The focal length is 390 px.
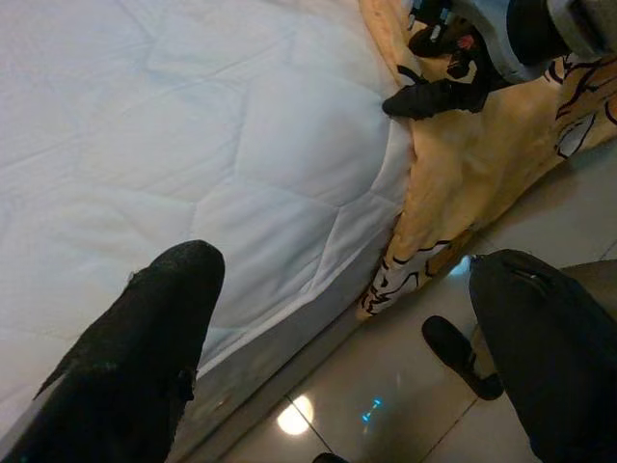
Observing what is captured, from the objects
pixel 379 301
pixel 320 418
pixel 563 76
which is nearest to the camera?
pixel 563 76

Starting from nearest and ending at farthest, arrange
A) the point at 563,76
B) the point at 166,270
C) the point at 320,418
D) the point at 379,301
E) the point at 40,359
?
the point at 166,270, the point at 40,359, the point at 563,76, the point at 379,301, the point at 320,418

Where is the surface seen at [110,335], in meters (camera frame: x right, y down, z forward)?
(-0.032, 0.016, 0.063)

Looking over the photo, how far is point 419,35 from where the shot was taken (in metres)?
0.314

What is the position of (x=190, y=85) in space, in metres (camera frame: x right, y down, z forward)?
(-0.097, -0.118, 0.311)

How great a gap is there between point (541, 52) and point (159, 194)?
262 mm

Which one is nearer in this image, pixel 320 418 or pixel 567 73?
pixel 567 73

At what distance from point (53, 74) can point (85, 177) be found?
10.9 cm

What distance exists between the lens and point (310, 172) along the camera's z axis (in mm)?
302

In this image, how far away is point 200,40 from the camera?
1.077ft

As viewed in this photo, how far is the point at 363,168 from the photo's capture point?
0.321m

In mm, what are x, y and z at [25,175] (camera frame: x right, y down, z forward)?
(-208, -43, 284)

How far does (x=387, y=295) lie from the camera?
1.639 ft

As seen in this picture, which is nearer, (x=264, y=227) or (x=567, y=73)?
(x=264, y=227)

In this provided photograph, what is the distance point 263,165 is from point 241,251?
6.6 centimetres

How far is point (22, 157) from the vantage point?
0.952 feet

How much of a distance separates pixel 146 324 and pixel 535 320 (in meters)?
0.071

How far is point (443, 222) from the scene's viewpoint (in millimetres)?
420

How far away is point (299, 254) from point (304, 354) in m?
0.276

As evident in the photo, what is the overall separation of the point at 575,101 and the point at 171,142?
48.6 centimetres

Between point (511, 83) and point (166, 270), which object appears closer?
point (166, 270)

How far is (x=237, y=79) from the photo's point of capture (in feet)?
1.024

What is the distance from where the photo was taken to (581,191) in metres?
0.904
